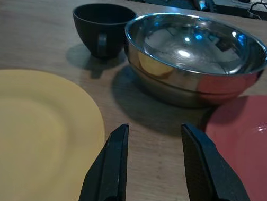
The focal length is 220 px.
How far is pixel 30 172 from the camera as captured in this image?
0.170m

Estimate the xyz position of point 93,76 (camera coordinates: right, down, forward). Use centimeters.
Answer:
(-5.5, -3.3, 29.3)

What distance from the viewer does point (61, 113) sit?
22.4 centimetres

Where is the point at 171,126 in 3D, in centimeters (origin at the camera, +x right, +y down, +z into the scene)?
(4.0, 2.7, 22.9)

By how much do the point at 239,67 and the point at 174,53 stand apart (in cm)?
8.9

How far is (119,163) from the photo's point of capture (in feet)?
0.245

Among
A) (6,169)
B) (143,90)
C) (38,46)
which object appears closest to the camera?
(6,169)

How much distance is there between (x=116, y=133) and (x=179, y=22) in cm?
27.4

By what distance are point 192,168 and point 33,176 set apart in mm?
134

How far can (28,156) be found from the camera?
18.2 centimetres

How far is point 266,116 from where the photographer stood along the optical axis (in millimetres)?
240

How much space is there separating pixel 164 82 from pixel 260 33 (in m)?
0.405

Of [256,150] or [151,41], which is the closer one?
[256,150]

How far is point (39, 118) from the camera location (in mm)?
217

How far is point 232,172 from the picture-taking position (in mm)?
73

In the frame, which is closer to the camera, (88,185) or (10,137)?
(88,185)

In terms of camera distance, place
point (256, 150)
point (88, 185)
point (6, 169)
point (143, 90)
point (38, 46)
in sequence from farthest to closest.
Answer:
point (38, 46)
point (143, 90)
point (256, 150)
point (6, 169)
point (88, 185)

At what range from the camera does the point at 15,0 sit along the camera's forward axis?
1.707ft

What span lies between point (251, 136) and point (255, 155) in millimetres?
23

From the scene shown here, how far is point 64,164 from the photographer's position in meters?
0.178

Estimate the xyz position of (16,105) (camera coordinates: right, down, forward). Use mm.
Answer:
(-126, 5, 229)

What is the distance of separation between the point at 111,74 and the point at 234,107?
162 millimetres

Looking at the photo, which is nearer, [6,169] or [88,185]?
[88,185]
